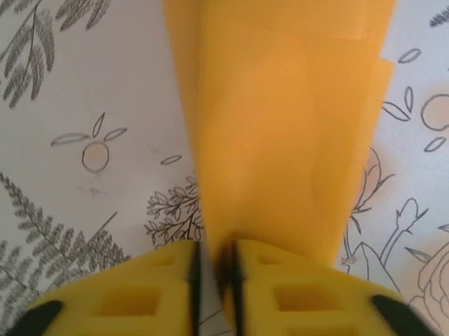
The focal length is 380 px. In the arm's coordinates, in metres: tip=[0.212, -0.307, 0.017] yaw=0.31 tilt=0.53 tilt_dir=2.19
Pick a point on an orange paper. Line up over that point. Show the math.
Orange paper: pixel (284, 128)
Where the gripper would land: (217, 256)
Offset right in the image ≈ 0.017 m
Offset up in the image ≈ 0.031 m
Image right, in the arm's axes = (cos(yaw), sin(yaw)) = (cos(0.31), sin(0.31)) = (0.952, 0.305)
Image up, in the arm's axes = (-sin(yaw), cos(yaw)) = (-0.305, 0.952)
Move = offset right * image right + offset up * image up = 0.017 * (0.952, 0.305) + 0.031 * (-0.305, 0.952) = (0.007, 0.035) m
Goal = tip + move = (0.212, -0.307) + (0.007, 0.035) = (0.219, -0.272) m
Distance to move = sqrt(0.007^2 + 0.035^2) = 0.036 m
Lined up to begin with (within 0.02 m)? 0.036 >= 0.02, so no
